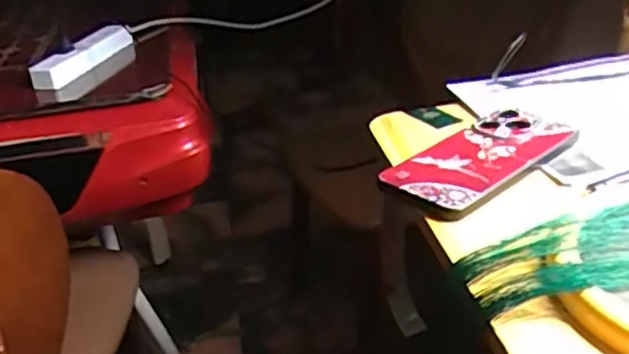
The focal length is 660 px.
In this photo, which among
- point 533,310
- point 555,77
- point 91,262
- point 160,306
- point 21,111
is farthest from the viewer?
point 160,306

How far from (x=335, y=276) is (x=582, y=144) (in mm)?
1104

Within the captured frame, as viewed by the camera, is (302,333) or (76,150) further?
(302,333)

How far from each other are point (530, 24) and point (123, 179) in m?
0.84

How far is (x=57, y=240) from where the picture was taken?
69.4 cm

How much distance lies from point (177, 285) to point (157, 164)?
85.7 centimetres

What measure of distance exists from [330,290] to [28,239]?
3.198 feet

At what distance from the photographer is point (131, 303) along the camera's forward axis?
3.662 ft

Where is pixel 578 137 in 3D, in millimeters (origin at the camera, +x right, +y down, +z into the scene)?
(214, -32, 532)

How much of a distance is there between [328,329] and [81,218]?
2.440 feet

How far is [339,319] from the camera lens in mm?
1503

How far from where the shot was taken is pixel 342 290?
61.03 inches

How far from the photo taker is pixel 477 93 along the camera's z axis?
2.150 feet

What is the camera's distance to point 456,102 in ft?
2.10

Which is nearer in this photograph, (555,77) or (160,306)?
(555,77)

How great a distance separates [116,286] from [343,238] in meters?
0.65

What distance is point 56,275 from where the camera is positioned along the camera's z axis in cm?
71.0

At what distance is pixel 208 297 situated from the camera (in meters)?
1.68

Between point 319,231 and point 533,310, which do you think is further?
point 319,231

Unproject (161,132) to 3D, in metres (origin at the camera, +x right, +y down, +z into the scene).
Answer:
(-0.207, -0.060, 0.885)

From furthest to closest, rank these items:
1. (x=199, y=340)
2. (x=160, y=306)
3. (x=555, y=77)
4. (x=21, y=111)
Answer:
(x=160, y=306) → (x=199, y=340) → (x=21, y=111) → (x=555, y=77)

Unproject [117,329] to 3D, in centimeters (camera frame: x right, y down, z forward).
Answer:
(-33.9, 26.2, 113.3)

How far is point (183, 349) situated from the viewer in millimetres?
1541
